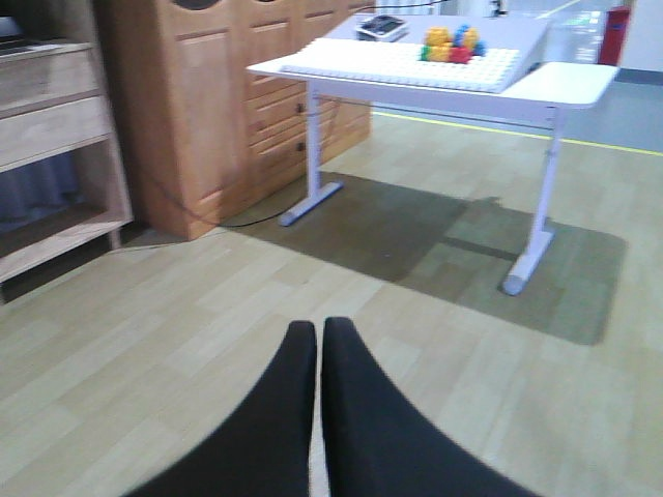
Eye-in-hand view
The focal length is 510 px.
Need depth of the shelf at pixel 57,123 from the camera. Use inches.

Around 65.2 inches

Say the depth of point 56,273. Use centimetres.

Around 187.9 centimetres

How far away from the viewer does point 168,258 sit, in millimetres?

Around 1942 millimetres

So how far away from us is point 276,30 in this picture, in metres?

Around 2.153 metres

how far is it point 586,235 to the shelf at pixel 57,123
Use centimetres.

Around 194.4 centimetres

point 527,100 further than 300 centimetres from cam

No

